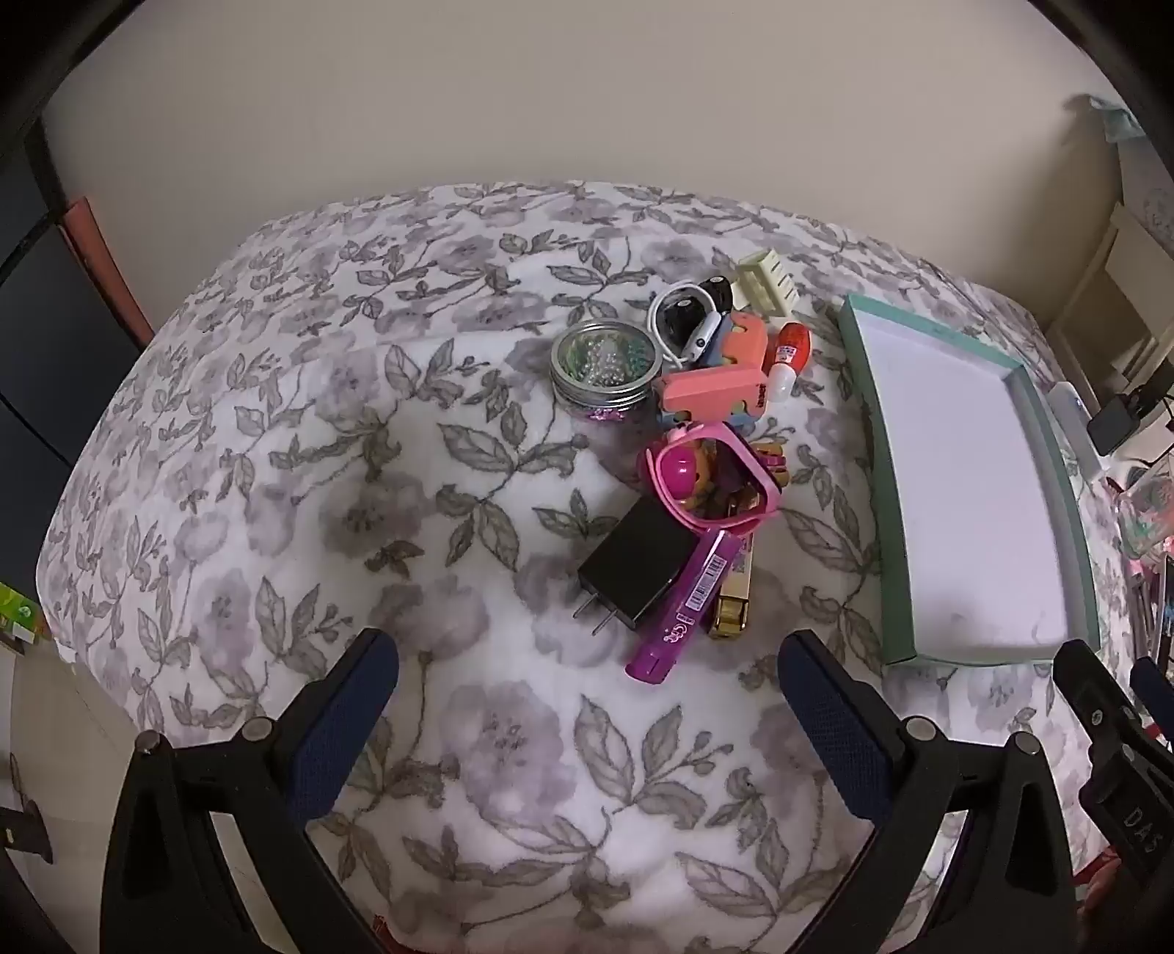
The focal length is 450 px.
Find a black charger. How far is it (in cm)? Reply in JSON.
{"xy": [639, 566], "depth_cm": 20.7}
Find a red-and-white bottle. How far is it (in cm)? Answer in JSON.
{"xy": [788, 355], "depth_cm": 28.0}
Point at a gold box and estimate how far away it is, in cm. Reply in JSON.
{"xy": [734, 609], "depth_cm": 20.5}
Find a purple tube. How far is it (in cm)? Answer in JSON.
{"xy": [682, 609], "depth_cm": 19.6}
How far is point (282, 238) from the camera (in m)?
0.478
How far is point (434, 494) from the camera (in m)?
0.259
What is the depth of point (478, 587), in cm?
23.1
